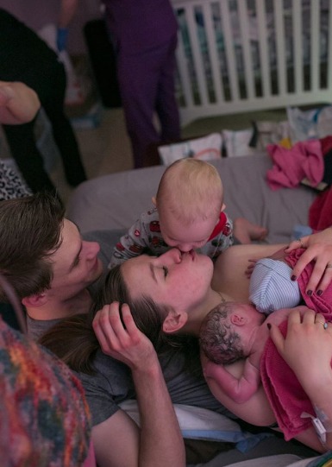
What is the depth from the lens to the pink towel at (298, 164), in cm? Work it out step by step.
Edges: (266, 173), (323, 172)
Actual size across the line of sight ≈ 22.1 cm
Apparent size = √((323 − 266)² + (173 − 172)²) = 57 px
Focal length ≈ 450 px
Distance = focal length × actual size / apparent size = 450 × 22.1 / 57 = 174.5 cm
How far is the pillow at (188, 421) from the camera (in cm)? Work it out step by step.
Edges: (119, 405), (264, 437)
Actual size across the line of sight ≈ 36.9 cm
Apparent size = √((264 − 119)² + (437 − 405)²) = 148 px
Distance = focal length × actual size / apparent size = 450 × 36.9 / 148 = 112.2 cm
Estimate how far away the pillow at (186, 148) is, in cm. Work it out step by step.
Edges: (161, 159), (222, 144)
Actual size across the line of sight ≈ 30.5 cm
Apparent size = √((222 − 161)² + (159 − 144)²) = 63 px
Distance = focal length × actual size / apparent size = 450 × 30.5 / 63 = 217.9 cm
